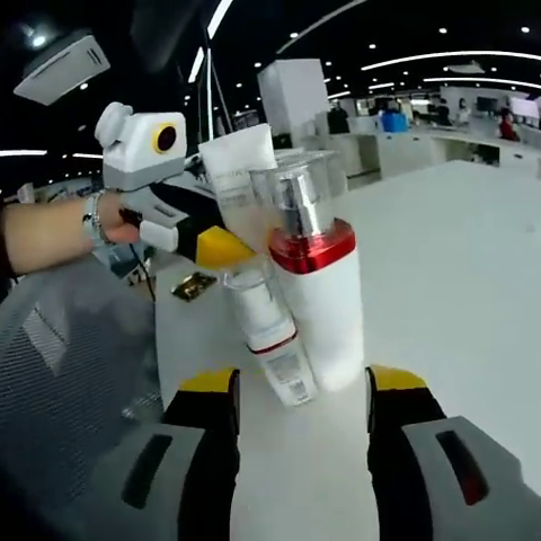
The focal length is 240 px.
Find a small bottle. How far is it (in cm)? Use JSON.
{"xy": [267, 324], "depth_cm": 11.1}
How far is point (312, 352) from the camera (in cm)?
13.5
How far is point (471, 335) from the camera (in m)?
0.17
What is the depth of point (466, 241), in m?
0.30
